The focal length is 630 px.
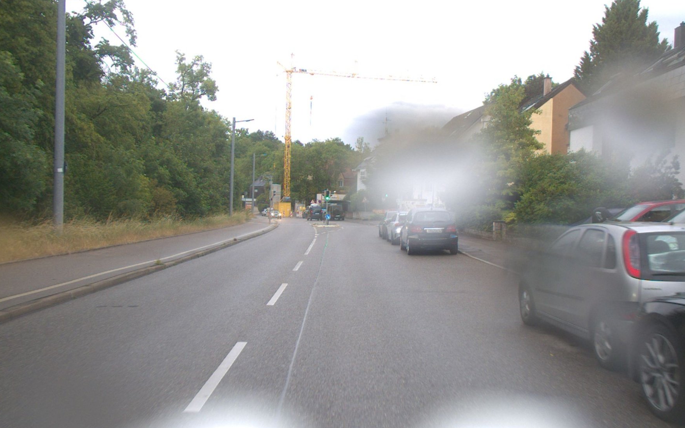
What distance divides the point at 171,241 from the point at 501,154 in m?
19.1

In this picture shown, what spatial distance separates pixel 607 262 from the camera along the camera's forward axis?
646cm

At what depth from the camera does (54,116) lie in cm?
2428

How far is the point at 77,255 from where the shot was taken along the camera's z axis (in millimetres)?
18359

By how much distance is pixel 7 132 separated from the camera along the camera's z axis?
1969cm

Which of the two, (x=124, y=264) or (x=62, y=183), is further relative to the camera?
(x=62, y=183)

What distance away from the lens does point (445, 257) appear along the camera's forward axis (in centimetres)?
2070

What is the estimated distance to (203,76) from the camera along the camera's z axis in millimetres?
77855

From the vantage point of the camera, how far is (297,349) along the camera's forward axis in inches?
281

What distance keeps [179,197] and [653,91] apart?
2569 centimetres

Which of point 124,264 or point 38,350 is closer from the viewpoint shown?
point 38,350

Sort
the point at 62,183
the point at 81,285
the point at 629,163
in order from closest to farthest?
the point at 81,285 < the point at 62,183 < the point at 629,163

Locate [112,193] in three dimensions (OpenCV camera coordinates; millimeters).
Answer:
(-10475, -900, 28943)

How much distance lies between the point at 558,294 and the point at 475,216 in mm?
26151

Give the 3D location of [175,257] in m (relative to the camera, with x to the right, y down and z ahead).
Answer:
(-5.17, 1.30, 19.61)

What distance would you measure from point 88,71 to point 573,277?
1200 inches

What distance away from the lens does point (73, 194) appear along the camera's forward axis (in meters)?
23.9

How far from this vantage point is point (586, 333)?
6892 mm

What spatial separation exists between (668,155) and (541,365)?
2131 cm

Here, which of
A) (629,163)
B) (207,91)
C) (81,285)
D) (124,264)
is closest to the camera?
(81,285)

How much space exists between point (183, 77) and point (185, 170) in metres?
42.5

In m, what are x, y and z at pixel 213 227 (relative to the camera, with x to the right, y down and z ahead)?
(-8.18, 0.81, 40.33)

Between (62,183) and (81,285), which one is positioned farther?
(62,183)
